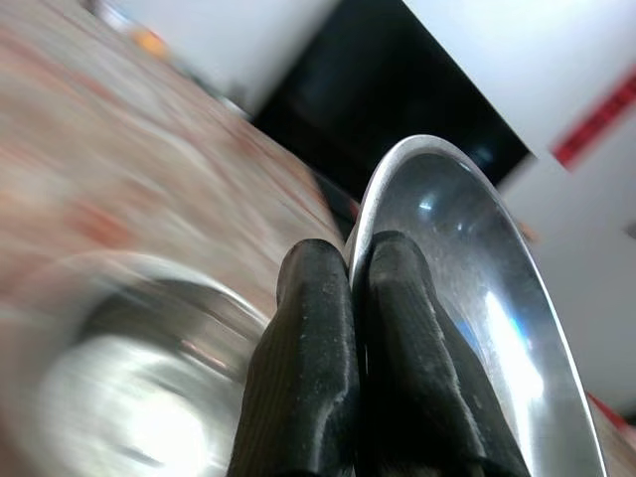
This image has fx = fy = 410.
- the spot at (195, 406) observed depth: 217mm
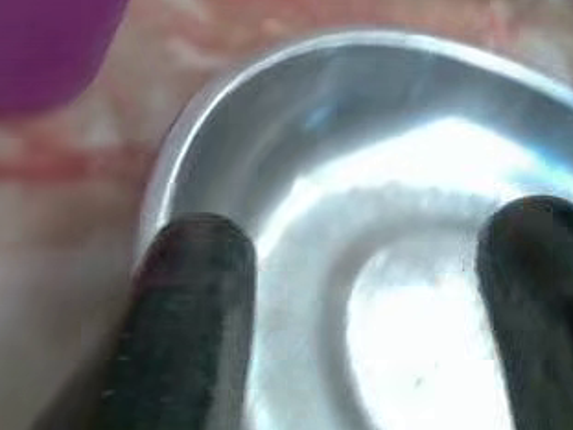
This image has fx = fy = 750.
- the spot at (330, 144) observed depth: 202mm
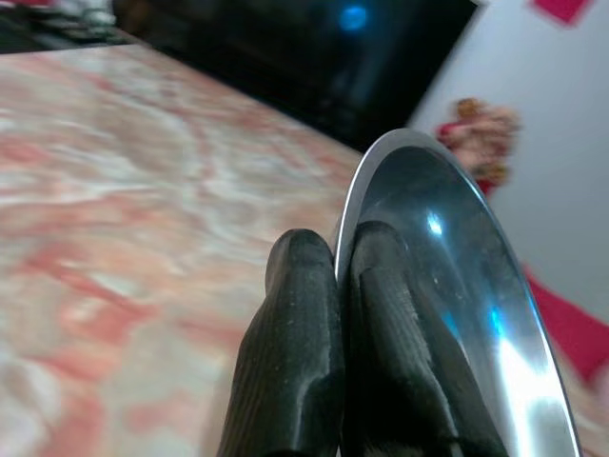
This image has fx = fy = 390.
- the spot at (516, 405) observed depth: 200mm
